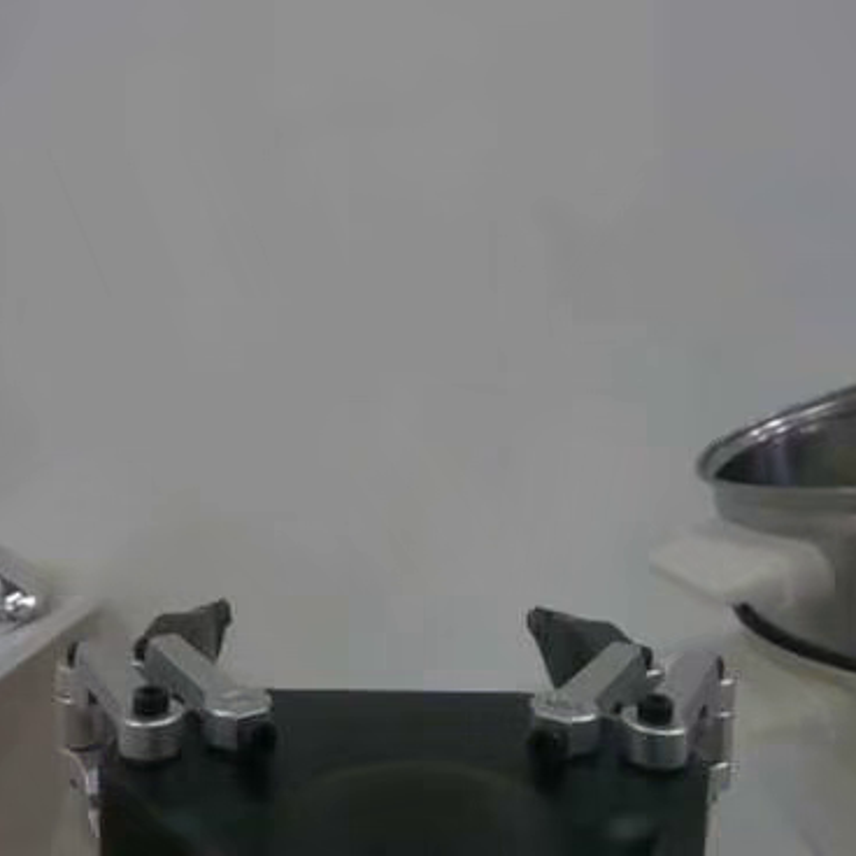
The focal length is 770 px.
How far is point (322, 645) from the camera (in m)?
0.707
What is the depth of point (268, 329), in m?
0.691
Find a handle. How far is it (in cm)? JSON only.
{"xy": [738, 566], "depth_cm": 30.7}
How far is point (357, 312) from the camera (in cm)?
68.2
